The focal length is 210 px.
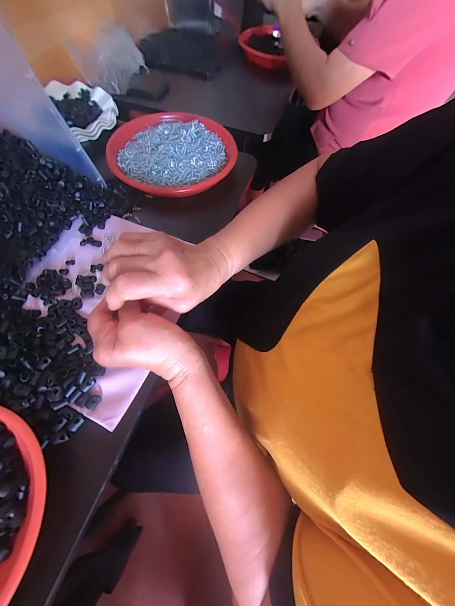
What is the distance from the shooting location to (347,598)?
12.8 cm

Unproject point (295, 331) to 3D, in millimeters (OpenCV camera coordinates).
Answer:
(70, 29, 214)

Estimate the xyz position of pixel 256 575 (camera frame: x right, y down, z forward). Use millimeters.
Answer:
(24, 227, 172)

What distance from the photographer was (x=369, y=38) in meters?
0.418

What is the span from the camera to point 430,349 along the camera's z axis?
0.411ft

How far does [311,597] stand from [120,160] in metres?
0.594

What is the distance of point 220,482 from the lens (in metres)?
0.192

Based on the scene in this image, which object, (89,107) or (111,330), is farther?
(89,107)

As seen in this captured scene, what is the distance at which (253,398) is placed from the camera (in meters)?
0.242

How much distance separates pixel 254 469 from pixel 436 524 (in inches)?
5.70

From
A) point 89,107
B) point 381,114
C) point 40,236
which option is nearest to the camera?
point 40,236

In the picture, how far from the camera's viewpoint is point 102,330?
0.654ft

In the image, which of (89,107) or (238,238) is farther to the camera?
(89,107)

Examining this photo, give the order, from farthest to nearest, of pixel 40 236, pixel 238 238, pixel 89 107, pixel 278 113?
pixel 278 113
pixel 89 107
pixel 40 236
pixel 238 238

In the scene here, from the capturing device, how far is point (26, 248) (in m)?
0.293

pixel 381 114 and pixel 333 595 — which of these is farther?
pixel 381 114

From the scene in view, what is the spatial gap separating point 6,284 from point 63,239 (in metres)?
0.096

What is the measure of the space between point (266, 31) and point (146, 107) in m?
0.500

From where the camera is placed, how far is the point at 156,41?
2.174 ft

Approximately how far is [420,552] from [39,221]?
0.492m

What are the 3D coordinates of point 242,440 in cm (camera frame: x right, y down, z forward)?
(1.5, 14.3, 21.6)

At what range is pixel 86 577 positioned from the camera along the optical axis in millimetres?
471

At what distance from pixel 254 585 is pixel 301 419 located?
15.0 cm
